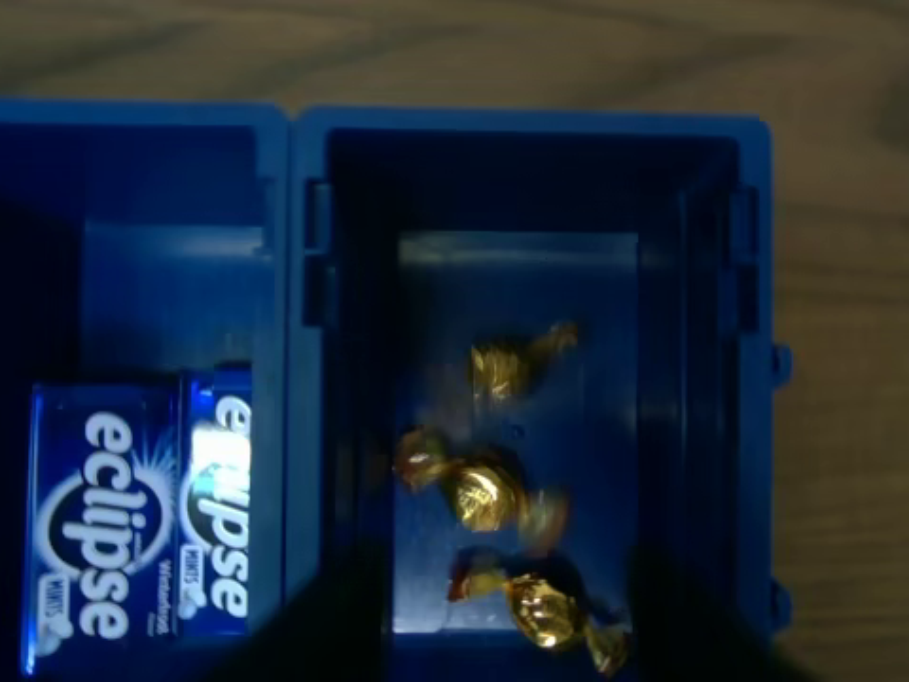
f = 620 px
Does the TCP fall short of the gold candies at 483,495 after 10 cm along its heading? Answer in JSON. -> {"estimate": false}
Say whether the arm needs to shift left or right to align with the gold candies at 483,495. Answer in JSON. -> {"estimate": "left"}
